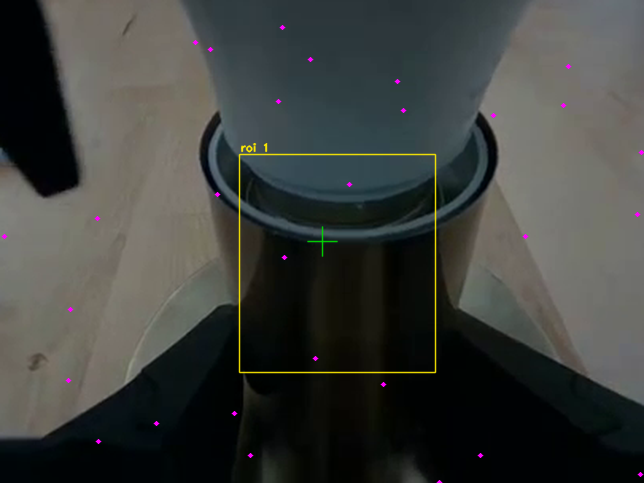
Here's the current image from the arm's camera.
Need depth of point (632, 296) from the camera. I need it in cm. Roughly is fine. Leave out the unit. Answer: 15
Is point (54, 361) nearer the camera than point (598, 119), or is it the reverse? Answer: point (54, 361)
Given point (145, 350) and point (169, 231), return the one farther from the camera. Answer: point (169, 231)
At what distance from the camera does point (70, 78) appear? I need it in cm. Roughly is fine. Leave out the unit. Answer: 26
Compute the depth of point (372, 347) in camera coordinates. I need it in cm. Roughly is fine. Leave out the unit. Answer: 8
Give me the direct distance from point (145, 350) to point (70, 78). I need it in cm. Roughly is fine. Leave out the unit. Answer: 19
